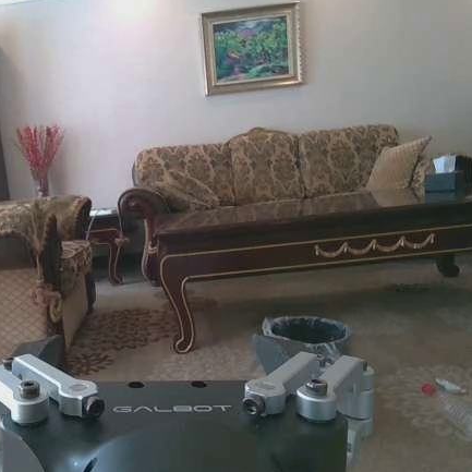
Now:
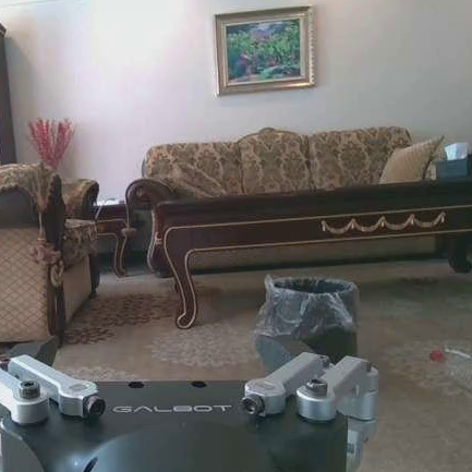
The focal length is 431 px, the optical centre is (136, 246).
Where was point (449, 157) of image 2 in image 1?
[437, 170]
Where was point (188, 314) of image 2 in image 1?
[185, 339]
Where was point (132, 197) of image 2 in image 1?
[124, 207]
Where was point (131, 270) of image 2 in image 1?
[125, 277]
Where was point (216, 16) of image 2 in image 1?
[202, 15]
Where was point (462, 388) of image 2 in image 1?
[453, 427]
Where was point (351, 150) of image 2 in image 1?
[340, 150]
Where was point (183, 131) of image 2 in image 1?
[173, 132]
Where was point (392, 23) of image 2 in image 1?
[380, 18]
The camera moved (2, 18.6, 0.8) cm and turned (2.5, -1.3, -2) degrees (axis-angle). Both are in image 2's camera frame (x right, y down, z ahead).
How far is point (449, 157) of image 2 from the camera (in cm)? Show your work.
In image 1: (437, 170)
Lens distortion: small
Corrected for the turn = (437, 170) rotated by (-2.5, 1.3, 2) degrees = (452, 199)
Disparity in y = 199 − 157 = 42 px
Pixels from centre = 199 − 246 = -47 px
Depth = (focal length × move down − pixels from centre × move ahead) ÷ disparity = (431 × 18.6 − (-47) × 0.8) ÷ 42 = (8016.6 − (-37.6)) ÷ 42 = 8054.2 ÷ 42 = 191.8 cm
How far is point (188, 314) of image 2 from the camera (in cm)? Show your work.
In image 1: (185, 339)
Lens distortion: small
Corrected for the turn = (185, 339) rotated by (-2.5, 1.3, 2) degrees = (192, 361)
Disparity in y = 361 − 314 = 47 px
Pixels from centre = 361 − 246 = 115 px
Depth = (focal length × move down − pixels from centre × move ahead) ÷ disparity = (431 × 18.6 − 115 × 0.8) ÷ 47 = (8016.6 − 92) ÷ 47 = 7924.6 ÷ 47 = 168.6 cm
